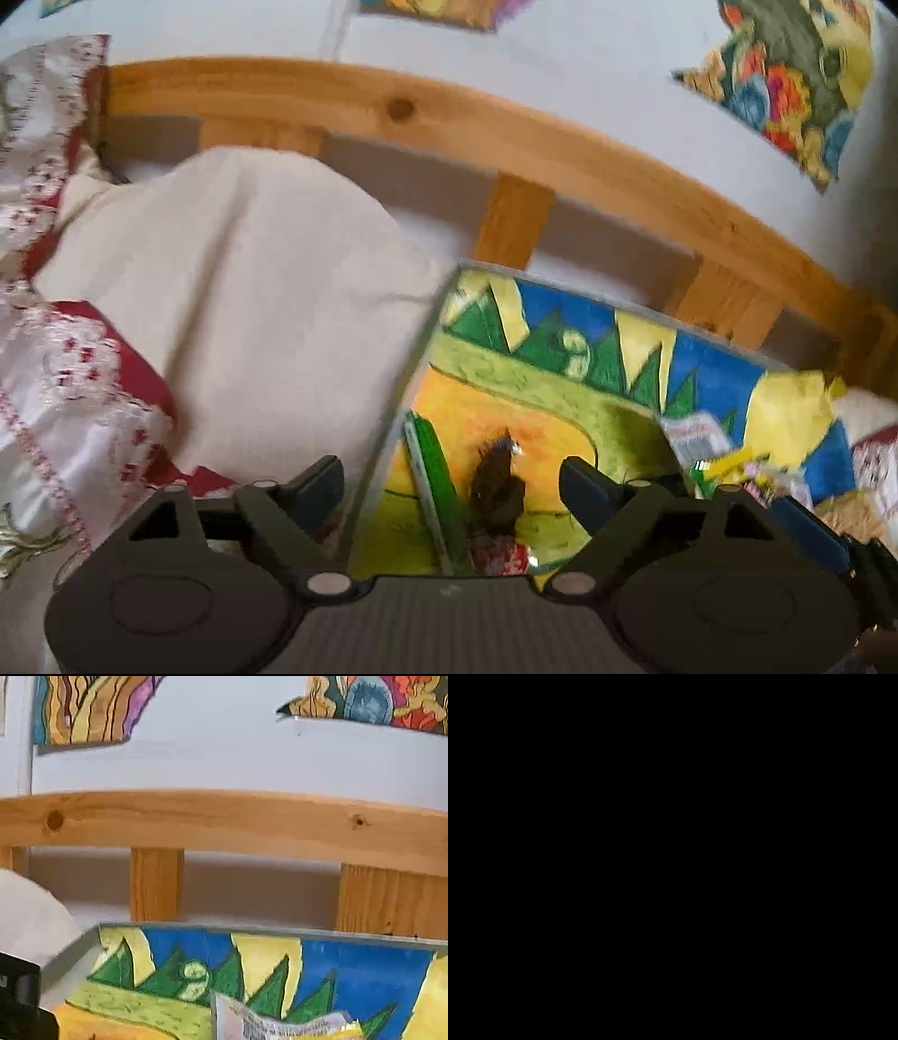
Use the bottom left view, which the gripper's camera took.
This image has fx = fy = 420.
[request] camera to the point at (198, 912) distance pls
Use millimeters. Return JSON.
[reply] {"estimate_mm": 391}
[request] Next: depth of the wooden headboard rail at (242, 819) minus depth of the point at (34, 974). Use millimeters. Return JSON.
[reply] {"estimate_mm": 218}
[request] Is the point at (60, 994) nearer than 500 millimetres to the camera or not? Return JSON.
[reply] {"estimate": true}
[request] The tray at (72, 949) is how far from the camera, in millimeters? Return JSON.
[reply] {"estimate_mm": 321}
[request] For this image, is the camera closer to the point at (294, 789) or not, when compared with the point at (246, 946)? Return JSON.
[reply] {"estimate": false}
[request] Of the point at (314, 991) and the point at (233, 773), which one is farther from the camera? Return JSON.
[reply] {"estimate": "point at (233, 773)"}
